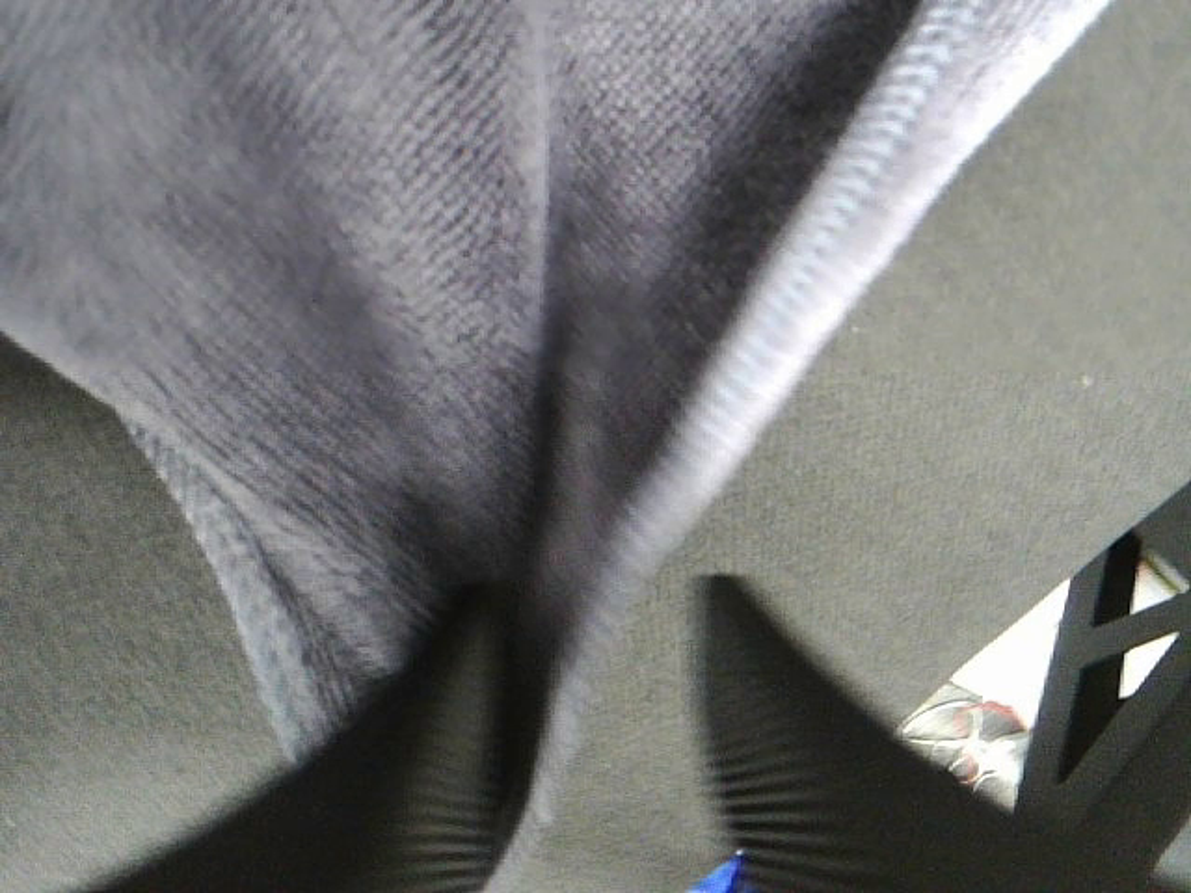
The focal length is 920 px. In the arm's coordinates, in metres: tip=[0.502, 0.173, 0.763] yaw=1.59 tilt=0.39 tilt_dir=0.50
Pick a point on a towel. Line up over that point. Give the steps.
Towel: pixel (374, 281)
Spot straight below the gripper: (591, 647)
Gap right in the picture: about -0.021 m
Gap up in the picture: about 0.046 m
Picture right, in the arm's axes = (cos(yaw), sin(yaw)) = (cos(1.59), sin(1.59)) = (-0.019, 1.000)
Picture up, in the arm's axes = (-sin(yaw), cos(yaw)) = (-1.000, -0.019)
Move = gap right * picture right + gap up * picture up = -0.021 * (-0.019, 1.000) + 0.046 * (-1.000, -0.019) = (-0.046, -0.022) m
New position = tip + move = (0.502, 0.173) + (-0.046, -0.022) = (0.456, 0.151) m
Length of the move = sqrt((-0.046)^2 + (-0.022)^2) = 0.051 m
Lined up before moving (within 0.02 m)? 0.051 >= 0.02, so no
